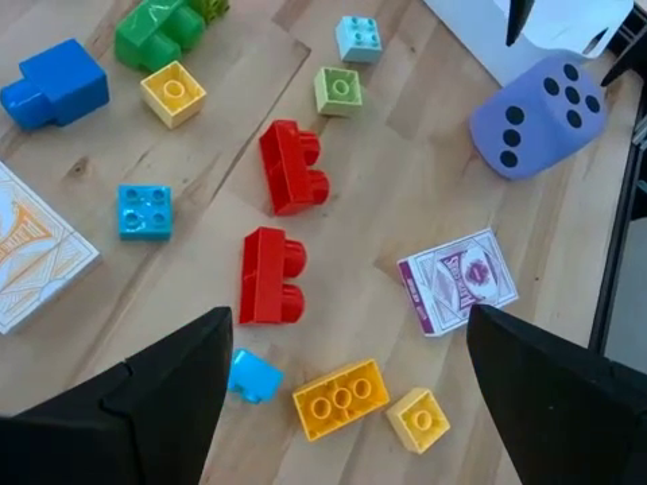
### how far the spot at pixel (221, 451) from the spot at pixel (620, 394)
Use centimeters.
26.4 cm.

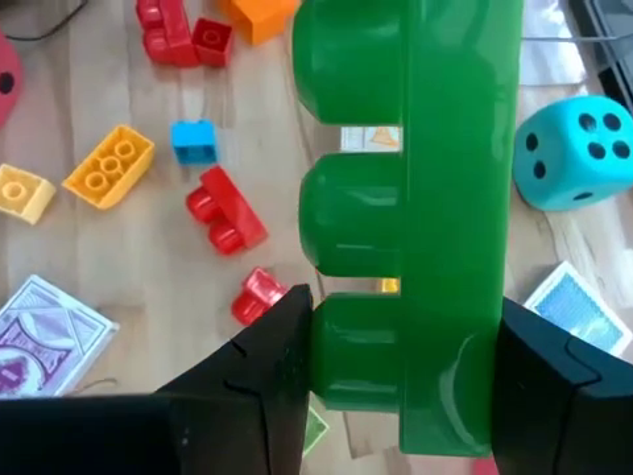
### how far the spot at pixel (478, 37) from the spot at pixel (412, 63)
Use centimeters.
1.1 cm.

